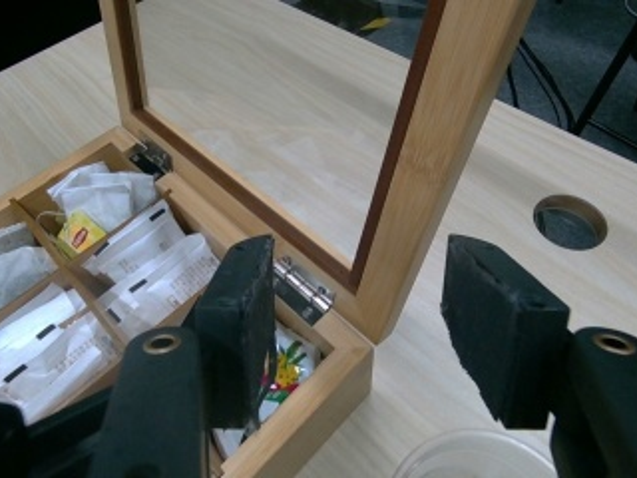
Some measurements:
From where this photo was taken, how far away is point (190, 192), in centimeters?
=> 25.5 cm
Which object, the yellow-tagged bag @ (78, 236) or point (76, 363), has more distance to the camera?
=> the yellow-tagged bag @ (78, 236)
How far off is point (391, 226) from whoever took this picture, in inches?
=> 6.2 in
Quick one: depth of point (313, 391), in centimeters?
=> 18.3 cm
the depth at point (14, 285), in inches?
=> 9.4 in
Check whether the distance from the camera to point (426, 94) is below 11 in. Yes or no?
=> yes
